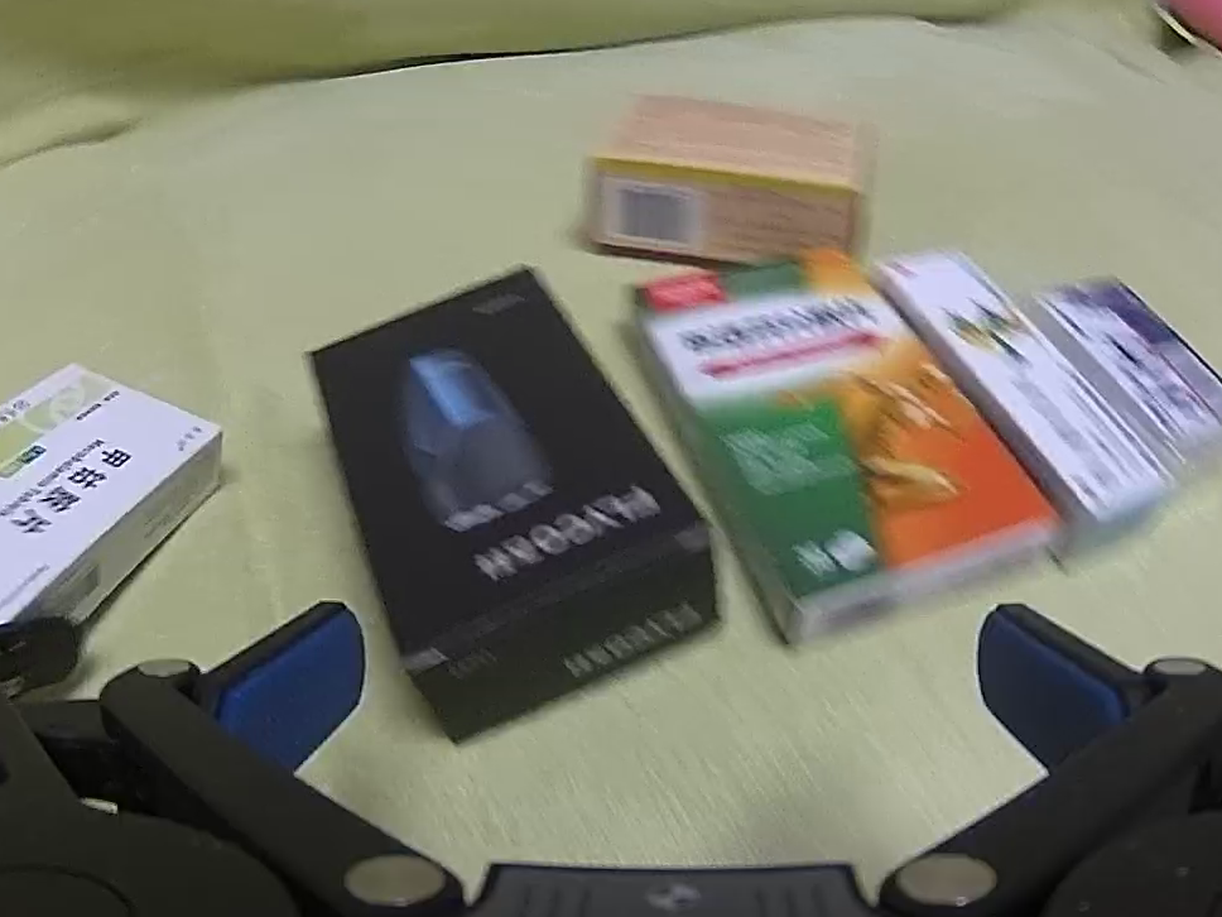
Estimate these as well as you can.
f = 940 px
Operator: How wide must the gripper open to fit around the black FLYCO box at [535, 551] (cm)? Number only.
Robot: 7.5
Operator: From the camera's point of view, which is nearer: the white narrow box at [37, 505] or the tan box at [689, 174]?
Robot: white narrow box
